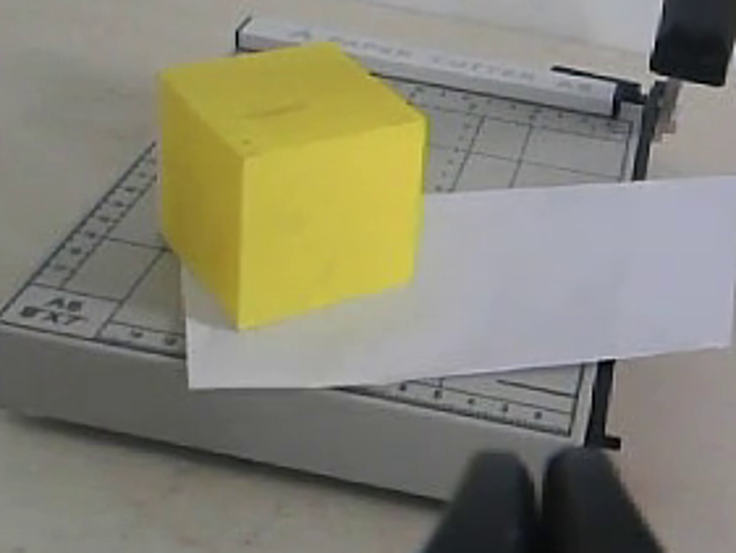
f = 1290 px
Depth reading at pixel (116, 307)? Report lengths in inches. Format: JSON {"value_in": 15.8}
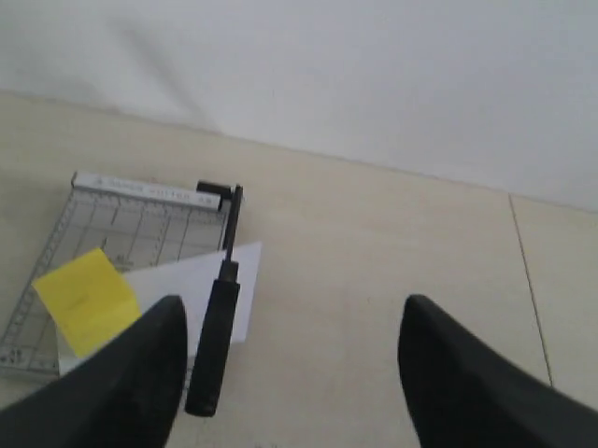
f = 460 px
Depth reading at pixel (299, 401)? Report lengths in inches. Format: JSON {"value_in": 18.4}
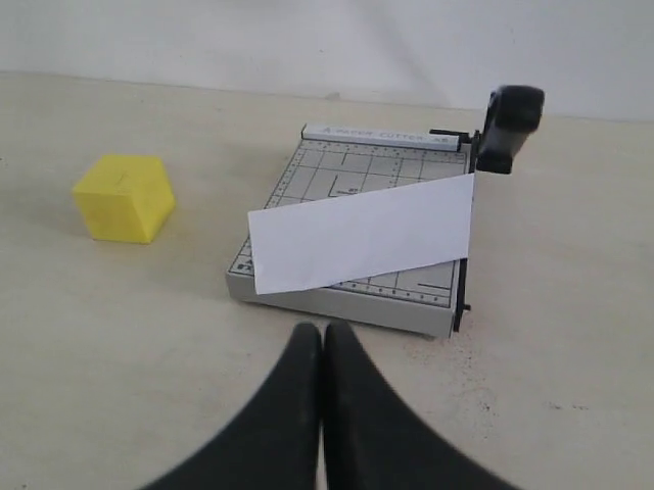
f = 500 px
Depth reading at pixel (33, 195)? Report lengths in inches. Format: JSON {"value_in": 22.1}
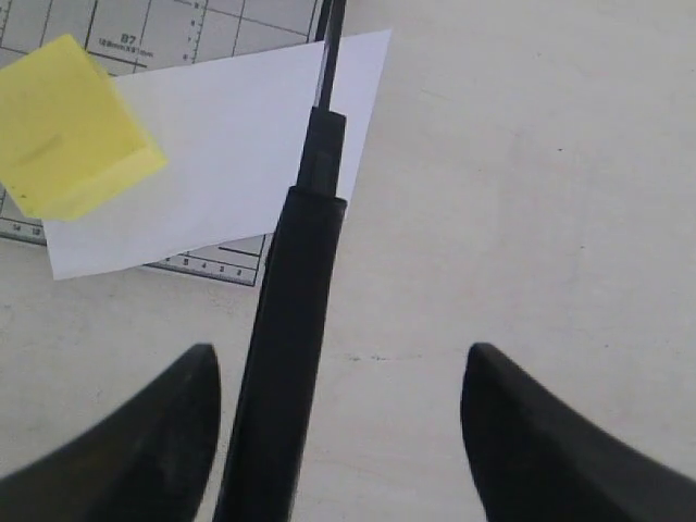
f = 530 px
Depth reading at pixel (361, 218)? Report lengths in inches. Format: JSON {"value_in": 14.0}
